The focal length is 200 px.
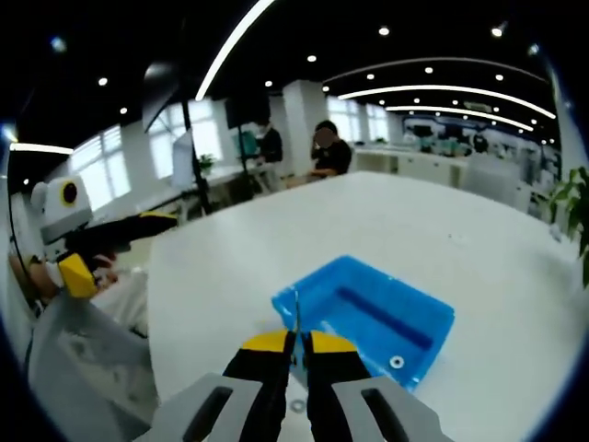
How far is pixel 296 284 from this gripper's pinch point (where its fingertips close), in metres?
0.102

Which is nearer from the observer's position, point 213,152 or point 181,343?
point 181,343

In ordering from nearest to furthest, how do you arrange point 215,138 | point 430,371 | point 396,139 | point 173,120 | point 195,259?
point 430,371, point 195,259, point 173,120, point 215,138, point 396,139

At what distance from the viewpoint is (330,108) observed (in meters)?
4.180

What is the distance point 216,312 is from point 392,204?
56.5 centimetres

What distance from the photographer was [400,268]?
0.975ft

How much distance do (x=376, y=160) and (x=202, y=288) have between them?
11.450ft

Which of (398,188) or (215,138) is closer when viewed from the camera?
(398,188)

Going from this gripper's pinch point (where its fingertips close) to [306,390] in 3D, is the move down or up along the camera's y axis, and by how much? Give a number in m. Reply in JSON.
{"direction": "down", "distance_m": 0.091}

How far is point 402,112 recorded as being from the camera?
14.044ft

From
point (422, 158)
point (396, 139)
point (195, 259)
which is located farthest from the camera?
point (396, 139)

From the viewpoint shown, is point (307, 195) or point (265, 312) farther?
point (307, 195)

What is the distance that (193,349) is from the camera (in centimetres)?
19.7

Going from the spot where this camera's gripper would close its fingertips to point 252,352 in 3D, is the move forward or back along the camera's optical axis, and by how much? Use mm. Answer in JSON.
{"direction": "back", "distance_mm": 52}

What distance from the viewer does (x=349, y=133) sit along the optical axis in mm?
4694

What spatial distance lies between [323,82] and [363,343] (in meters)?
4.540

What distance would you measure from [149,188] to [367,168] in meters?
3.998

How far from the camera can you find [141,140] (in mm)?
2438

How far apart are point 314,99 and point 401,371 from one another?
13.730 feet

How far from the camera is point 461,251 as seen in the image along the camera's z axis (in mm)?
299

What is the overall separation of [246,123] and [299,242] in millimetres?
1630

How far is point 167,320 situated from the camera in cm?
23.9

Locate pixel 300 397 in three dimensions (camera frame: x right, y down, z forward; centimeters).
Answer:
(0.3, 15.8, 14.2)

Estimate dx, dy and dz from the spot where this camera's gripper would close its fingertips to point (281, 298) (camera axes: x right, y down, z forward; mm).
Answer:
(-22, 8, 83)

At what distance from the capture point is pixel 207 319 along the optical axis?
24.6 centimetres

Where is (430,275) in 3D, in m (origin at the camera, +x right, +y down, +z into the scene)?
(0.222, 0.067, 0.266)

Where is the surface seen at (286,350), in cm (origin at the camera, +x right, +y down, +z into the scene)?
(-0.5, 5.1, 7.6)
